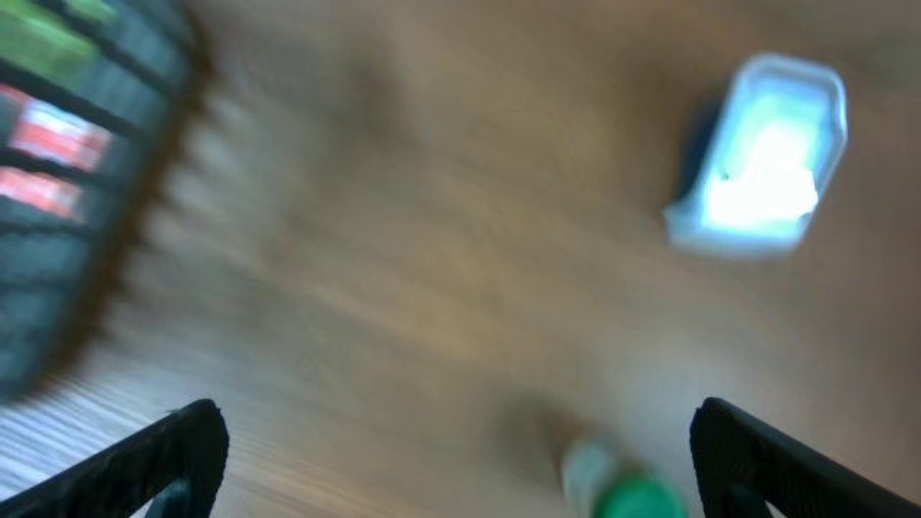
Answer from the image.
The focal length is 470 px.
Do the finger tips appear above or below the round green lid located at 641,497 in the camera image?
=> The finger tips appear above the round green lid located at 641,497 in the camera image.
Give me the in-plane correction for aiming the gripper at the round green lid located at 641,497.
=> That's 0.123 m right and 0.214 m down.
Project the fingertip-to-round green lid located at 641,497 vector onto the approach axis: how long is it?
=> 0.144 m in the pointing direction.
